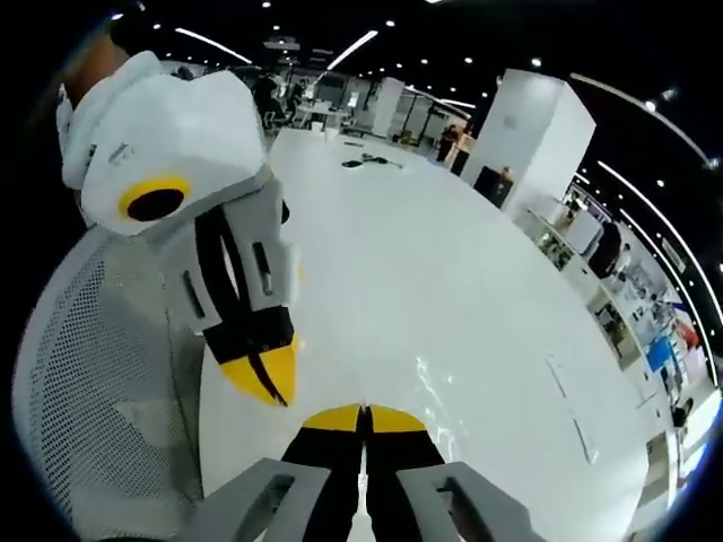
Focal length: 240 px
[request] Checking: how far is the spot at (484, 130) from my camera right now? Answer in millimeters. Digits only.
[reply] 2430
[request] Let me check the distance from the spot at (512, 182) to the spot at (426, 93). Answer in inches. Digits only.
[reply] 161.0
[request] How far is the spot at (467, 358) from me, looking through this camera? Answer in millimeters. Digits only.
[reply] 316
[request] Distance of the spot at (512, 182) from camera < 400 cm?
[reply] Yep
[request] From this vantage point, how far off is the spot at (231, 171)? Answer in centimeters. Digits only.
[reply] 7.3
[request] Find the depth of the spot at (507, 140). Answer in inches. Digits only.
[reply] 82.6
